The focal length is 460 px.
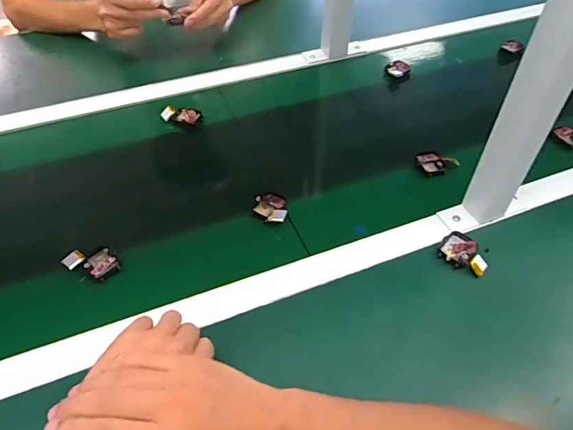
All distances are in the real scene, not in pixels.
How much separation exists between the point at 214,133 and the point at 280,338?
30.21 inches

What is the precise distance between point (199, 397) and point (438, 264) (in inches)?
13.05

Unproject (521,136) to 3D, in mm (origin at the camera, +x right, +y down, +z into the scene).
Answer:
(249, -83, 480)

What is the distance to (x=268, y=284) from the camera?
52.8 centimetres

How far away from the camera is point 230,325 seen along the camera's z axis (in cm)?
48.4

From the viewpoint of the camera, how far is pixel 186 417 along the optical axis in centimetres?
30.7

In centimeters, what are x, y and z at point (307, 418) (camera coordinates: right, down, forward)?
(1.5, 15.0, 33.5)

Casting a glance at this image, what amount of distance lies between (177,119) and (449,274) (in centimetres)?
45.6

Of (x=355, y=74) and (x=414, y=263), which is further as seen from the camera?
(x=355, y=74)

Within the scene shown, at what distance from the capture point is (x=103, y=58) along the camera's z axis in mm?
884

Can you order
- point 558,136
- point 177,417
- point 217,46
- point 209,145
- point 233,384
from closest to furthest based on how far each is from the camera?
point 177,417 → point 233,384 → point 558,136 → point 217,46 → point 209,145

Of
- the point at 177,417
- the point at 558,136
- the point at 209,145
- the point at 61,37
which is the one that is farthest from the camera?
the point at 209,145

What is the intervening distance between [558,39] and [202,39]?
0.75 m

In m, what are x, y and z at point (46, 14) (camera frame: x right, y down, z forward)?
(-0.444, -0.371, 0.855)

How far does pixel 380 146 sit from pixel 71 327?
66.1 cm

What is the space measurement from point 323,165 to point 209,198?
0.955 feet

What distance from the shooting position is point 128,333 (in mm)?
383

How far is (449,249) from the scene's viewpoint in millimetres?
527

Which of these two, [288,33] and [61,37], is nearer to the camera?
[61,37]

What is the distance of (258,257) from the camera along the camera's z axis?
602 mm

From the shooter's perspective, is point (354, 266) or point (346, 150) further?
point (346, 150)

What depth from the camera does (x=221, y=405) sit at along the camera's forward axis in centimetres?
32.2

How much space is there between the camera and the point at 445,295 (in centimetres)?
53.1
